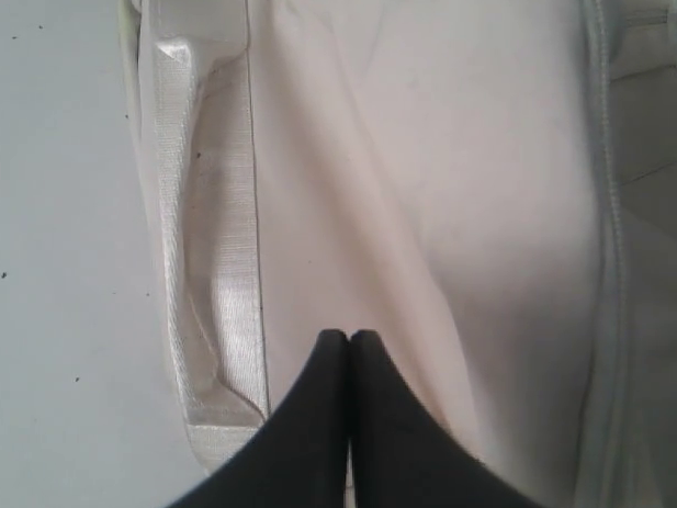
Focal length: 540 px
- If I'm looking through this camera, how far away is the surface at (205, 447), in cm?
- 20.8 centimeters
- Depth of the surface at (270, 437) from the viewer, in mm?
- 78 millimeters
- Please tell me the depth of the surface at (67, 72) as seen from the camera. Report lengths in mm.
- 231 millimeters
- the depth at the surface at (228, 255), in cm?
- 21.0 centimeters
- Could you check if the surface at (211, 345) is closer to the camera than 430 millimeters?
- Yes
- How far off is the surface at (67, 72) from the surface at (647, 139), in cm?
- 33.0 centimeters
